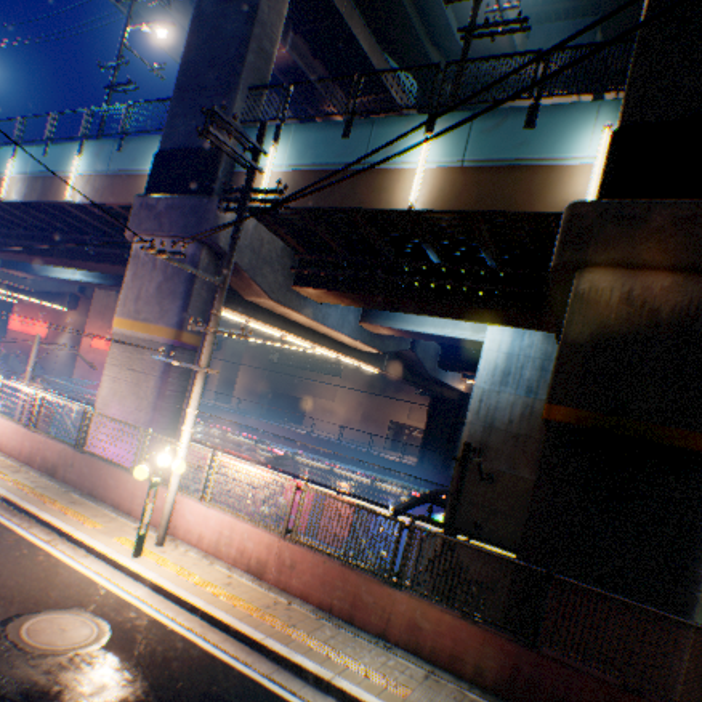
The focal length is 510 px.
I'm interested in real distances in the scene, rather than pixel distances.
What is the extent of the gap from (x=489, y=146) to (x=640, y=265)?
15.8 ft

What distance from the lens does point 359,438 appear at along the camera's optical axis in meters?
58.7

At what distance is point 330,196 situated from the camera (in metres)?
14.8

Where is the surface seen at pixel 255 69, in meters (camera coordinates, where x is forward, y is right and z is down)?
(17.08, -3.06, -8.90)

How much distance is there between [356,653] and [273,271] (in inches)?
503

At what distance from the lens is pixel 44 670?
21.1 feet

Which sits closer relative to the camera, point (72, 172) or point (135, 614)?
point (135, 614)

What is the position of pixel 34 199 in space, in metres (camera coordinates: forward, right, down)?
(22.25, -13.50, -6.37)

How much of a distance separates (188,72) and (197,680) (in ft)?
58.5

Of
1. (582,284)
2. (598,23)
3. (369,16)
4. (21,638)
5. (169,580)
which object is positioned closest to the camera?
(598,23)

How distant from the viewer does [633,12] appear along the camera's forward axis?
80.4 feet

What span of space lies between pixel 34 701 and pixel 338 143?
45.9 ft

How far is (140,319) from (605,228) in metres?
13.3

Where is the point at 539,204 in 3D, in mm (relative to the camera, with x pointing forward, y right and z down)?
(11917, 4241, -3258)

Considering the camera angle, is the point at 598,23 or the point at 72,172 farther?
the point at 72,172

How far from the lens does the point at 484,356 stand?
816 inches

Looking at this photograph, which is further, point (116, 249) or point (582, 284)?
point (116, 249)

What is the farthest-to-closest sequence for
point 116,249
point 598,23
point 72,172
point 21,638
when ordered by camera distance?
point 116,249, point 72,172, point 21,638, point 598,23

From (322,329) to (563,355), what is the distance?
13.4m

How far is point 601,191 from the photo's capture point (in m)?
10.7

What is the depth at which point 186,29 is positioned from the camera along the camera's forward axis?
1238 inches

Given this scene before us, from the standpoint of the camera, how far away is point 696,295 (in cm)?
943

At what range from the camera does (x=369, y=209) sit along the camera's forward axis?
14061 millimetres
